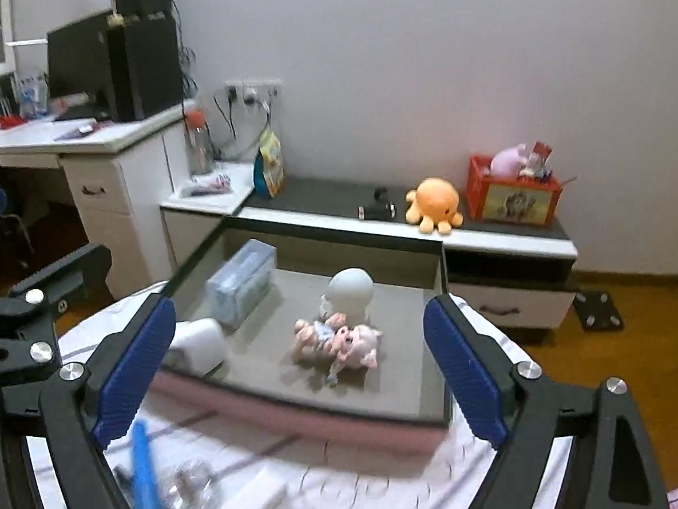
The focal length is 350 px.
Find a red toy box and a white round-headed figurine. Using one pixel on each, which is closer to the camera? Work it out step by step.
Red toy box: pixel (519, 201), depth ≈ 102.1 cm
White round-headed figurine: pixel (350, 292), depth ≈ 31.7 cm
Compare the depths: 31.7 < 102.1
Answer: white round-headed figurine
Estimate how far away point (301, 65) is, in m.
1.229
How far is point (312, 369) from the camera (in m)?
0.304
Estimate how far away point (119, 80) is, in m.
1.066
